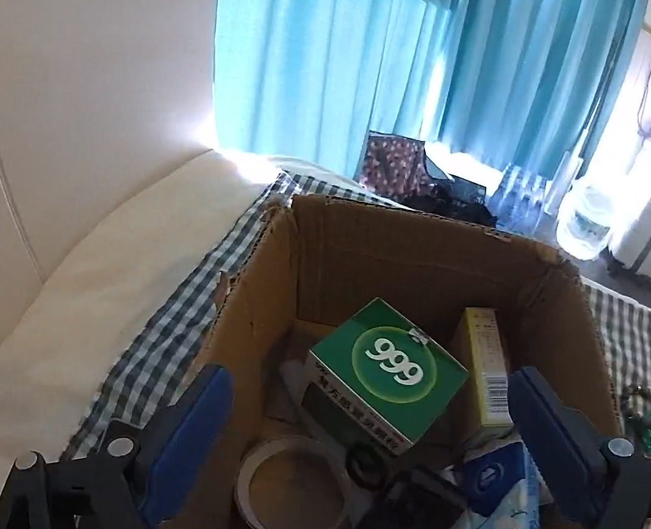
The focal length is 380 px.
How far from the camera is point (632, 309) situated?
0.366 m

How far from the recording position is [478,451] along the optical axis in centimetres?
22.0

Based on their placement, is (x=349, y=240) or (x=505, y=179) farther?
(x=505, y=179)

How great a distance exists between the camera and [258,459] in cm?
24.9

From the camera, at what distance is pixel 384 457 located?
0.751 feet

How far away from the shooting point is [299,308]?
333 millimetres

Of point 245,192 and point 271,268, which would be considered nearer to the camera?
point 271,268

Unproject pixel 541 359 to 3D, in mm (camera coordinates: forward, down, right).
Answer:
(243, 72, 161)

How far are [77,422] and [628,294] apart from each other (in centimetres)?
190.0

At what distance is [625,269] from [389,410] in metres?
1.775

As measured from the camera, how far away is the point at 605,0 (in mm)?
1059

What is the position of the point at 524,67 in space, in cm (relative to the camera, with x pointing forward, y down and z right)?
(150.2, -100.0, 96.4)

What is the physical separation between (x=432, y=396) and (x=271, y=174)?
14.77 inches

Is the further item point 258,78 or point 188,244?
point 258,78

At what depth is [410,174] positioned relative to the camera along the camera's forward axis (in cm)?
153.6

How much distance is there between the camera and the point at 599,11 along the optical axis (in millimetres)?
1115

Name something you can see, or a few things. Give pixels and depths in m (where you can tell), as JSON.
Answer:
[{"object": "tape roll", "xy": [293, 489], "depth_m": 0.243}, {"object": "white padded wall", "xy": [48, 123]}, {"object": "cardboard box", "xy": [384, 264], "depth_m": 0.279}, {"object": "blue tissue pack", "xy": [506, 495], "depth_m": 0.173}, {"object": "yellow carton", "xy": [487, 368], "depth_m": 0.244}]

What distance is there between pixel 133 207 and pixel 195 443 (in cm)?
42.9
